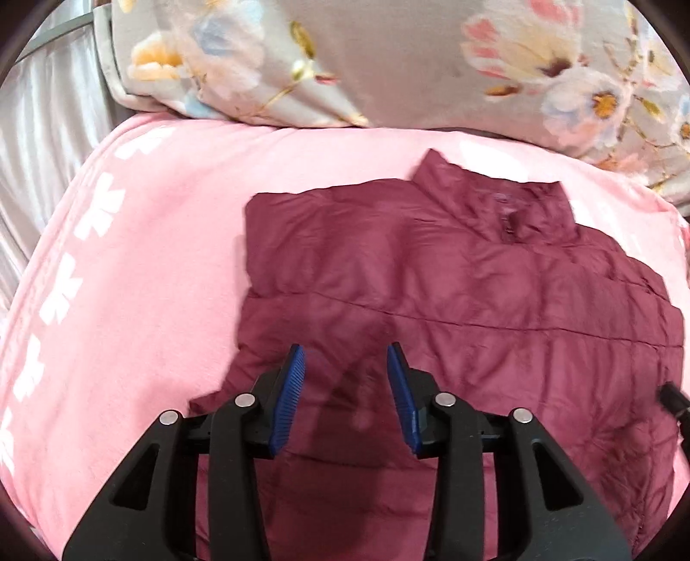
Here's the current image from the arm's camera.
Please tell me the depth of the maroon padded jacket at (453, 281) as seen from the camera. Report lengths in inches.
7.3 in
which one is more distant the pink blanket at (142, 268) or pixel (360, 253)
The pink blanket at (142, 268)
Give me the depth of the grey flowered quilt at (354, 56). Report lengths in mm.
275 mm
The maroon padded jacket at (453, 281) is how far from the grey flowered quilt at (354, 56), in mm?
335 mm
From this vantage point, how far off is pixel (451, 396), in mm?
75 mm
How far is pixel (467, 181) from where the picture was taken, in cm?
25.1 cm
